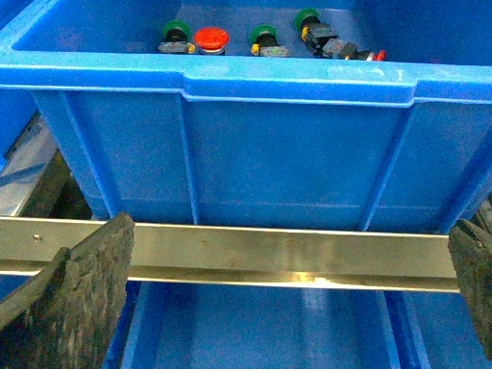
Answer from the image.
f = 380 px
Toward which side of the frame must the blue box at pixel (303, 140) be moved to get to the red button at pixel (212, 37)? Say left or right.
left
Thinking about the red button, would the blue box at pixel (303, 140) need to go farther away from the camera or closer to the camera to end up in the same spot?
farther
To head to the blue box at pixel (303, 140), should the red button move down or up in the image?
down
